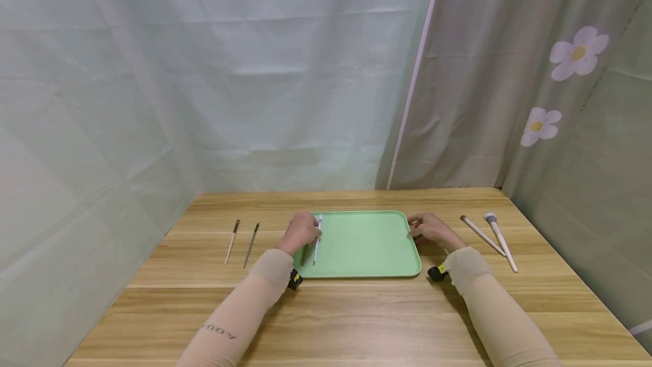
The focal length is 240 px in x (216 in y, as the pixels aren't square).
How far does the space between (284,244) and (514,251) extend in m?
0.540

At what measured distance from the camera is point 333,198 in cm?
77.7

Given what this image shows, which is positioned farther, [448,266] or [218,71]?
[218,71]

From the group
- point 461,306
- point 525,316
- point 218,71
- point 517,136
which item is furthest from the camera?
point 517,136

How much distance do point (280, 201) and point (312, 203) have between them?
4.11 inches

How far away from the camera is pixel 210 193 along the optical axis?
2.619 feet

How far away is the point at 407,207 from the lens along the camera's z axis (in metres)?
0.712

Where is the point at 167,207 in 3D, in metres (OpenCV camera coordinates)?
(-0.476, 0.073, 0.678)

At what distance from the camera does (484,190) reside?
0.777 m

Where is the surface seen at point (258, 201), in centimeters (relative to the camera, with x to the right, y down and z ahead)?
(-24.7, 6.3, 76.4)

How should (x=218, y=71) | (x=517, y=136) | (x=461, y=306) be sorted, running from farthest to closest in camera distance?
(x=517, y=136) → (x=218, y=71) → (x=461, y=306)

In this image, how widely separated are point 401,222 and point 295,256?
29.6 centimetres

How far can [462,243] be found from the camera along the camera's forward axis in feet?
1.621

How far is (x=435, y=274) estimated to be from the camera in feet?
1.676

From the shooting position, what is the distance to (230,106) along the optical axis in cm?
62.6

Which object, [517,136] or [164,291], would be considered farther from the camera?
[517,136]

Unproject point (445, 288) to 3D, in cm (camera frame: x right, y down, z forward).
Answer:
(23.3, 24.4, 50.8)

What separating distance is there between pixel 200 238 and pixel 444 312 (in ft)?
2.019

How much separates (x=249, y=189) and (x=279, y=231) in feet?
0.769

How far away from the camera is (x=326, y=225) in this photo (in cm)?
65.0

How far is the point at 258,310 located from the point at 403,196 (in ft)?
1.770

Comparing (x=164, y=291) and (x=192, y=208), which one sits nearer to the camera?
(x=164, y=291)

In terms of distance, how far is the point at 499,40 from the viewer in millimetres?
544
